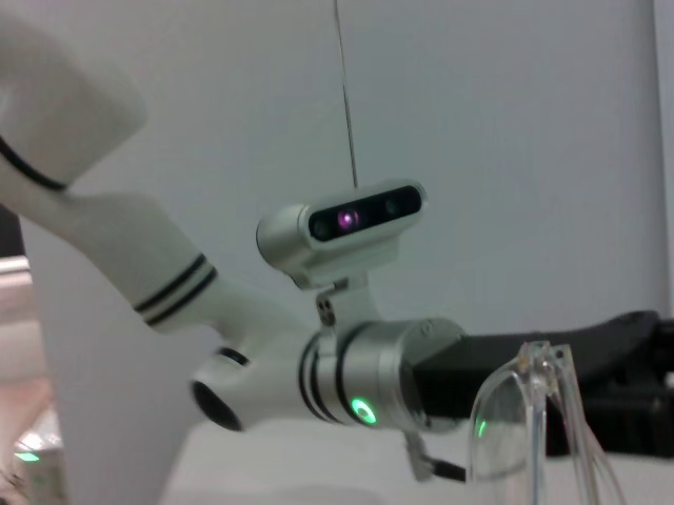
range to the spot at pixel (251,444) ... 0.692 m
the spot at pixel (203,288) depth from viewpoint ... 0.427 m
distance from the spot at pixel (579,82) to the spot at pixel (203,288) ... 0.540 m
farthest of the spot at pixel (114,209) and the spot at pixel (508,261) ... the spot at pixel (508,261)
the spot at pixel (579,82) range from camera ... 0.751 m
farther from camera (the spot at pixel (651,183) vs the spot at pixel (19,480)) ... the spot at pixel (19,480)
